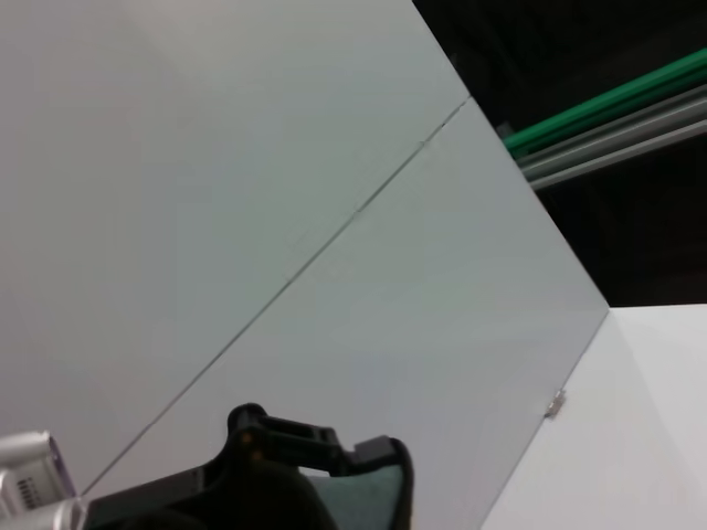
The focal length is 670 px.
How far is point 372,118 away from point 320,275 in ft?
0.684

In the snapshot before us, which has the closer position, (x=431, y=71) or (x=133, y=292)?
(x=133, y=292)

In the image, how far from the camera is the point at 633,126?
2.190m

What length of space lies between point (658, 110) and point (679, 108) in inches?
3.30

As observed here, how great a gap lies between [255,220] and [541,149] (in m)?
2.026

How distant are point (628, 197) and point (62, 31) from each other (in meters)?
2.474

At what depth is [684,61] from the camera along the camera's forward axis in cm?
205.7

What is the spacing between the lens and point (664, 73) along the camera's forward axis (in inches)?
82.61

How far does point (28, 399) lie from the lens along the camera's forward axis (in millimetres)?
555

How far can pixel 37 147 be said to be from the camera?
1.923 feet

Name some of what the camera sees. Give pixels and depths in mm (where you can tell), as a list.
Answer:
- towel [367,495]
- white wall [276,199]: 716 mm

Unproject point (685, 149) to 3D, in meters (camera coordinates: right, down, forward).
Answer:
(1.157, -0.421, 2.410)

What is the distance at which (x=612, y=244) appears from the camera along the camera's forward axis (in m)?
2.857

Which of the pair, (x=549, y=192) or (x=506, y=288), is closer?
(x=506, y=288)

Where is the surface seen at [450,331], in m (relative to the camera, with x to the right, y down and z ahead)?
(0.111, 0.081, 0.834)

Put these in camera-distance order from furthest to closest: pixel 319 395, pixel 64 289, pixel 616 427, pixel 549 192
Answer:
pixel 549 192 > pixel 616 427 > pixel 319 395 > pixel 64 289

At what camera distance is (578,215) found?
2866 mm

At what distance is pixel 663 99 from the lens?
215.7 cm
